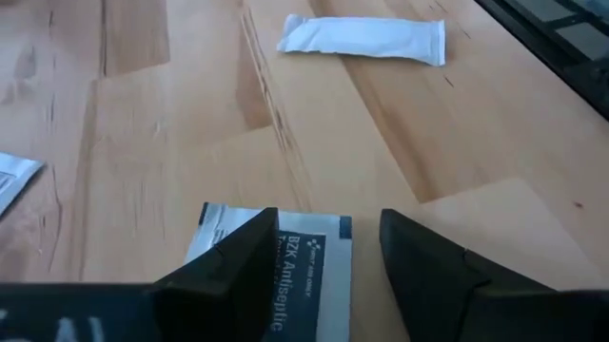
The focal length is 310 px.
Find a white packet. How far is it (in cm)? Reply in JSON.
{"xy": [375, 37], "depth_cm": 18.5}
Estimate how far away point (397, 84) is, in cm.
16.5
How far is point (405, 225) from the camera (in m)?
0.090
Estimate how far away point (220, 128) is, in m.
0.152
